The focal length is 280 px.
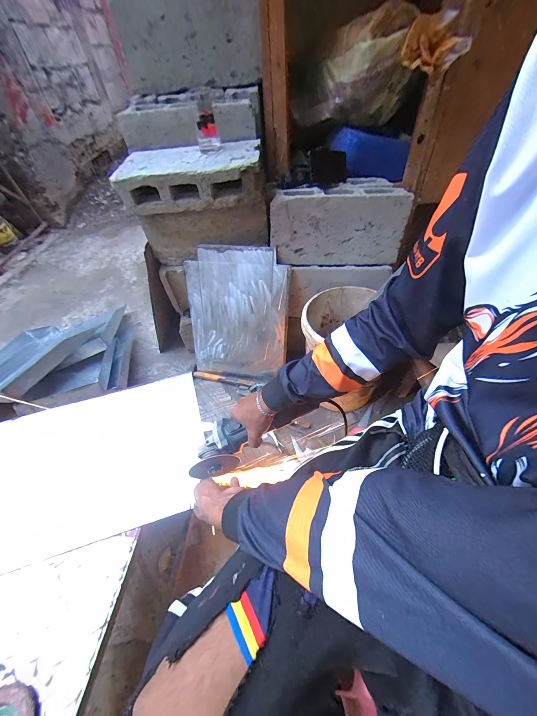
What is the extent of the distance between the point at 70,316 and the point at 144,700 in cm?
165.1

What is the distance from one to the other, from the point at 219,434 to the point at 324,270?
64.6 cm

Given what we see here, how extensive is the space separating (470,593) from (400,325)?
11.42 inches

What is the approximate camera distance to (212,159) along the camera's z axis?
2.524ft

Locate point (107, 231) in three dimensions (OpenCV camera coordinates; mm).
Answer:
(-1266, -974, 2216)

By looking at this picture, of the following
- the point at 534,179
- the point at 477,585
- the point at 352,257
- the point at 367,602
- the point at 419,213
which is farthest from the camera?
the point at 419,213

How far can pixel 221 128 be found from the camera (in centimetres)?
79.6

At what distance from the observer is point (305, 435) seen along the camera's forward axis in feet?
3.01

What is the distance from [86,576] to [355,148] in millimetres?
1286

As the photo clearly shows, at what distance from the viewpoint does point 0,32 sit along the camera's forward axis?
1650 millimetres

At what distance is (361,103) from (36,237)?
2246 millimetres

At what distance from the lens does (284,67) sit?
2.574ft

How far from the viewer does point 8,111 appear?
5.843 feet

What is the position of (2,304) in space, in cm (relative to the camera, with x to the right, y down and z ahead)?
(-149.1, -29.0, 155.7)

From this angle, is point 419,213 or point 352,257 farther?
point 419,213

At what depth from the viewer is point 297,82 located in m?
0.84

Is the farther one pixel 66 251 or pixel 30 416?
pixel 66 251

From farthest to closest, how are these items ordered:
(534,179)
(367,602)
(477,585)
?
(534,179) → (367,602) → (477,585)

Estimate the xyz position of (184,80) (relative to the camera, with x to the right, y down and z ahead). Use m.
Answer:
(-0.247, -0.806, 0.851)

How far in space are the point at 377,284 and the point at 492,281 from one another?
0.74 meters

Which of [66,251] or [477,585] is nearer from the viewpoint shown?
[477,585]

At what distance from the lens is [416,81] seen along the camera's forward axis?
875 millimetres

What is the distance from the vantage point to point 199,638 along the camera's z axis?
0.24 m
